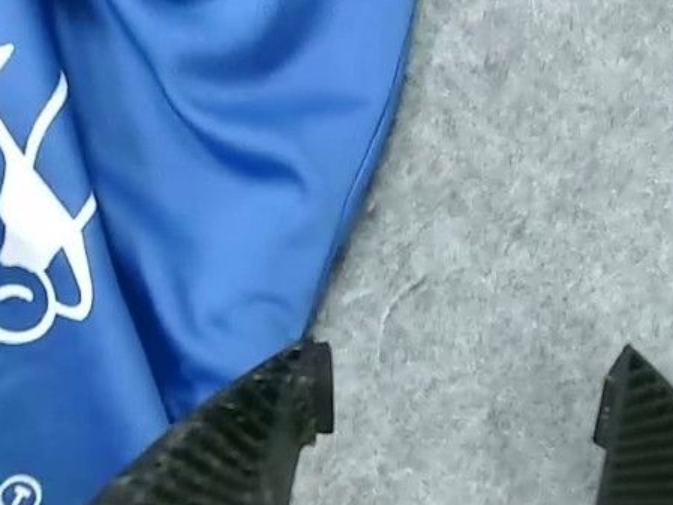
the spot at pixel [251, 303] observed depth (mm)	211
the spot at pixel [643, 298] depth (from camera) (mm)	206
the spot at pixel [239, 279] / the spot at pixel [358, 450] distance (mm)	64
the spot at pixel [358, 450] depth value (mm)	209
point-to-point distance the spot at pixel [502, 149]–the spot at pixel [215, 11] (mm)	95
